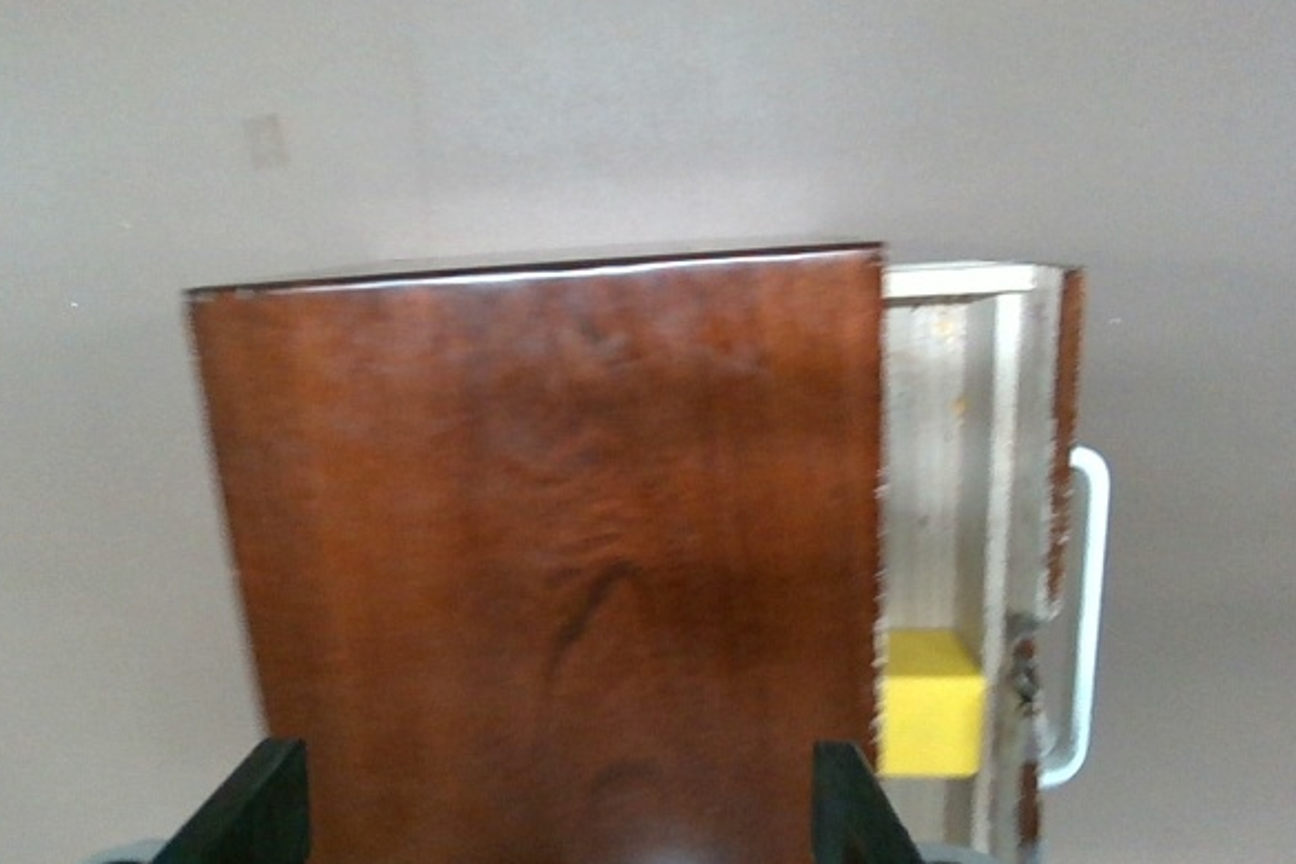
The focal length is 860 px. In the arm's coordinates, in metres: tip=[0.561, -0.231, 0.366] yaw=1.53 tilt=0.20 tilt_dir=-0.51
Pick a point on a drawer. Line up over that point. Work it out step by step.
Drawer: at (993, 450)
Where the gripper would land: (626, 486)
Error right in the image ≈ 0.150 m
Error up in the image ≈ 0.000 m
Image right, in the arm's axes = (cos(yaw), sin(yaw)) = (cos(1.53), sin(1.53)) = (0.041, 0.999)
Image up, in the arm's axes = (-sin(yaw), cos(yaw)) = (-0.999, 0.041)
Move = error right * image right + error up * image up = 0.150 * (0.041, 0.999) + 0.000 * (-0.999, 0.041) = (0.006, 0.150) m
Goal = tip + move = (0.561, -0.231) + (0.006, 0.150) = (0.567, -0.081) m
Length of the move = sqrt(0.006^2 + 0.150^2) = 0.150 m
Lined up before moving (within 0.02 m)? 0.150 >= 0.02, so no
